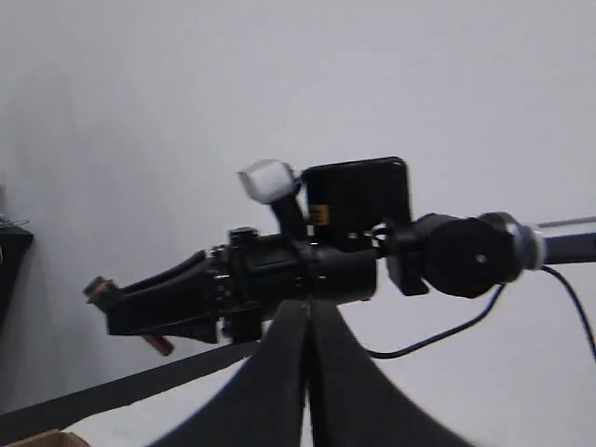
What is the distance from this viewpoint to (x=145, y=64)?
3.696 feet

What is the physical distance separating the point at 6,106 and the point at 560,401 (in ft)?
5.090

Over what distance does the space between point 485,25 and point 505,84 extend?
10.5 cm

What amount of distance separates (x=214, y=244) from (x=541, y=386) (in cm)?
65.9

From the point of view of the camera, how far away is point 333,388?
0.252 ft

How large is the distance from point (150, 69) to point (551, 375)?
103.6 cm

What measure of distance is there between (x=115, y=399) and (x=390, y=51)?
0.702 meters

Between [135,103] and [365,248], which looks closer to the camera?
[365,248]

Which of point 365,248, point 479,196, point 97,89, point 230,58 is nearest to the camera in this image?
point 365,248

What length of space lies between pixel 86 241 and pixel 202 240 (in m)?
0.375

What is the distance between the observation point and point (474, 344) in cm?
77.7

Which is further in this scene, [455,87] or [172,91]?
[172,91]

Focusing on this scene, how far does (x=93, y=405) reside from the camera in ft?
1.907

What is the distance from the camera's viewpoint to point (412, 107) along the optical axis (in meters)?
0.804

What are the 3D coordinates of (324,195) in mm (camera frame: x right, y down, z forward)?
(19, -6, 345)

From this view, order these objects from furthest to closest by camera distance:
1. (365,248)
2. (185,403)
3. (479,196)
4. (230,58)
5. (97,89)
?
1. (97,89)
2. (230,58)
3. (479,196)
4. (185,403)
5. (365,248)

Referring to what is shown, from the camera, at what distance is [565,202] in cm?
68.8

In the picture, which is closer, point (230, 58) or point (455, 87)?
point (455, 87)

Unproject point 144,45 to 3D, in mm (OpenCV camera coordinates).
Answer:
(-376, -387, 1131)

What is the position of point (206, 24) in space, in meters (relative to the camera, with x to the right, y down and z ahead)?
(-0.210, -0.405, 1.048)

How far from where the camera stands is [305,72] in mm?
915

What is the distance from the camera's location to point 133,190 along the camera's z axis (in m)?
1.124

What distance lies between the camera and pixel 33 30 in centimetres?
133.1
